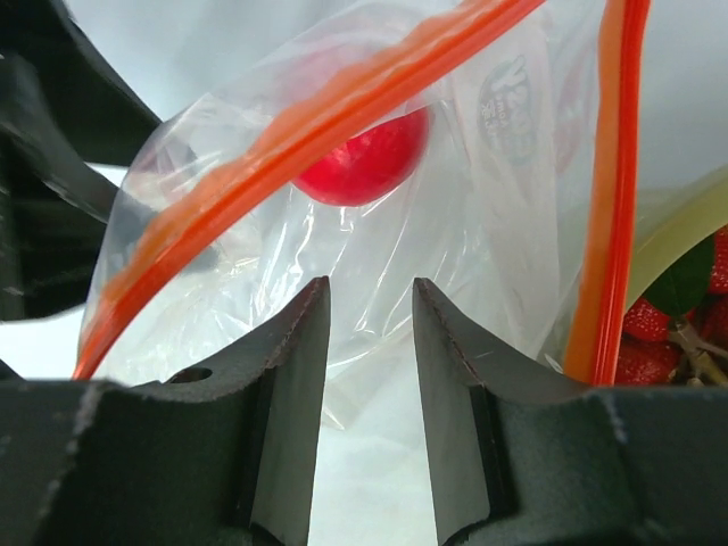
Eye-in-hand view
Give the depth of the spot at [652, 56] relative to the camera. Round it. about 0.25 metres
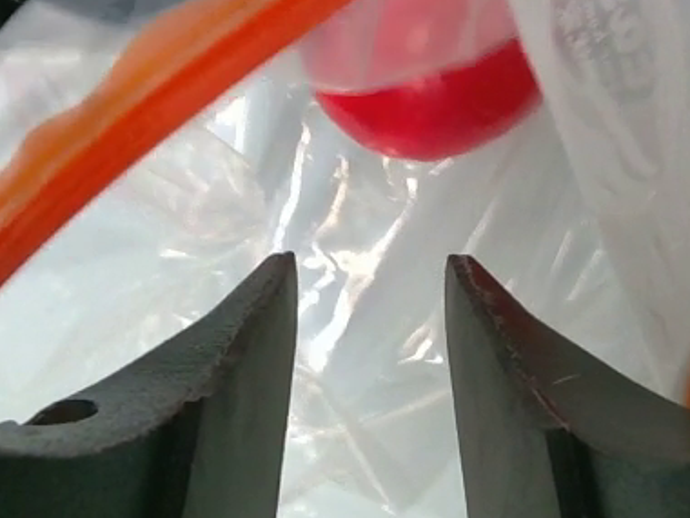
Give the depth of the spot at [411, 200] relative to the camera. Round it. about 0.27 metres
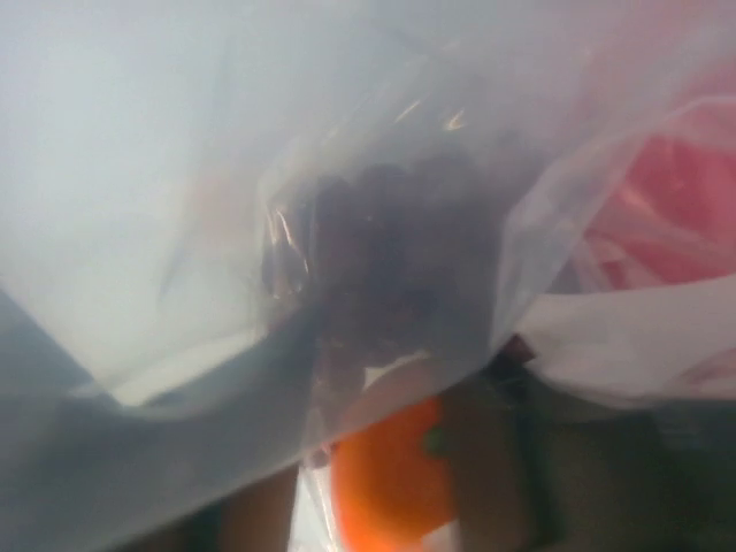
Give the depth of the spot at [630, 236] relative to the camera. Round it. about 0.22 metres
